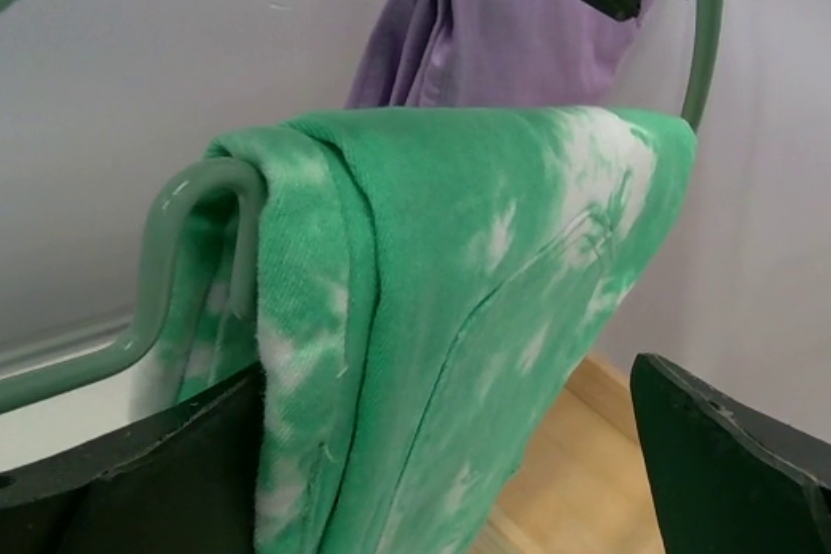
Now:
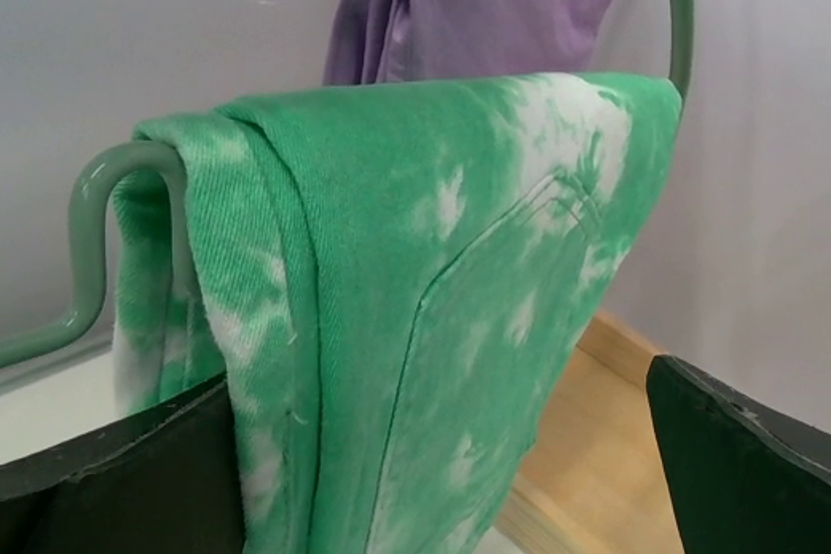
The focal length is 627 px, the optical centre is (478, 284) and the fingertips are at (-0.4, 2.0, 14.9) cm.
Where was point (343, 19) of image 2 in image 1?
[379, 37]
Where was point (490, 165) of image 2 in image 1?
[538, 199]
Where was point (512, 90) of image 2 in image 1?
[561, 123]
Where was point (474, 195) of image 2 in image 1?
[521, 229]
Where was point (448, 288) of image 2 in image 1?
[483, 320]
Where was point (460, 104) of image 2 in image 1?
[518, 136]
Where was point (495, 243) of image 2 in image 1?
[528, 276]
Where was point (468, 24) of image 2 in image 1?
[502, 52]
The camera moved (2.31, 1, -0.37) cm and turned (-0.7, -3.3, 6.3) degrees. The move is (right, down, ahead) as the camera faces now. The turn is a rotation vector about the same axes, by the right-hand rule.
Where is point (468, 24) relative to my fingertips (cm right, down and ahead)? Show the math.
Match in image 1: (502, 52)
Lens distortion: small
Without the rotation = (502, 52) rotated by (0.7, 3.3, -6.3) degrees = (512, 39)
Disparity in x = 512 - 468 = 44 px
Pixels from centre = 512 - 478 = 34 px
Depth = (focal length * move right - pixels from centre * move ahead) / disparity = (627 * 2.31 - 34 * (-0.37)) / 44 = (1448.37 - (-12.58)) / 44 = 1460.95 / 44 = 33.2 cm
Right of the camera = (x - centre x) * depth / focal length = (468 - 478) * 33.2 / 627 = -0.5 cm
Down from the camera = (y - centre y) * depth / focal length = (24 - 284) * 33.2 / 627 = -13.8 cm
From the fingertips = (right, down, depth) - fingertips = (-0.5, -13.8, 33.2) - (-0.4, 2.0, 14.9) = (-0.1, -15.8, 18.3) cm
Would the fingertips close on that exact spot? no
